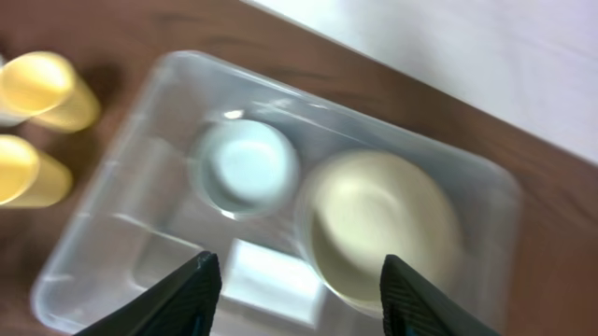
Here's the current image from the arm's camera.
When laying out callouts, which side of the yellow cup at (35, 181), left or right, is farther from the gripper?
Options: right | left
Answer: left
Which side should I shove the yellow cup from, left or right, so it slides out of the frame across the more distant side edge?
Options: left | right
Answer: left
